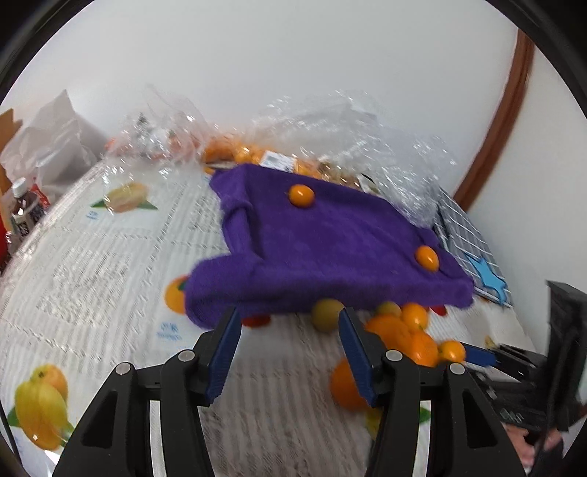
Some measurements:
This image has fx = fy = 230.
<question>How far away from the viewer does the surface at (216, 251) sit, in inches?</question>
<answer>8.0 inches</answer>
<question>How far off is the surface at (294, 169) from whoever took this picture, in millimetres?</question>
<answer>379 millimetres</answer>
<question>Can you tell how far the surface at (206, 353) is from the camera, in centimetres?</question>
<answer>7.7 centimetres</answer>
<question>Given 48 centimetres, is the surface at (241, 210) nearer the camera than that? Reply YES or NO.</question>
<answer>YES</answer>
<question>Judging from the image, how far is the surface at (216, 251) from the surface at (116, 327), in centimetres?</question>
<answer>11.4 centimetres</answer>
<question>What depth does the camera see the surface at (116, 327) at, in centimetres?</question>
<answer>11.4 centimetres</answer>
